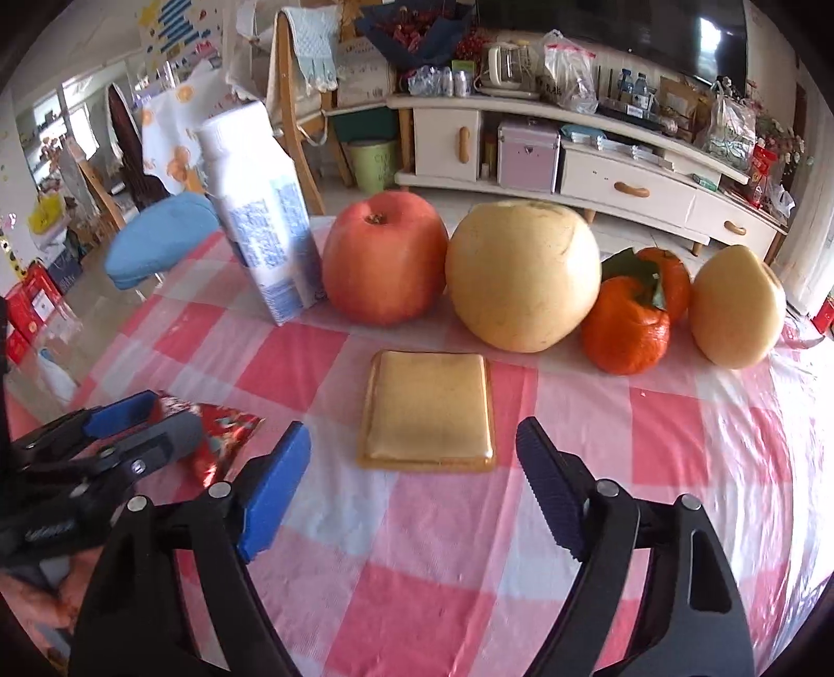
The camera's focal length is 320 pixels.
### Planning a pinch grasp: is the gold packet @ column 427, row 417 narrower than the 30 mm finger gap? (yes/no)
no

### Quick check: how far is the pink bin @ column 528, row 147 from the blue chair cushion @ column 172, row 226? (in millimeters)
1032 mm

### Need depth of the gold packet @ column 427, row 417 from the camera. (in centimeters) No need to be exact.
14 cm

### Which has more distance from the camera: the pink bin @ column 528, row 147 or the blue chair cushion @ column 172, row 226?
the pink bin

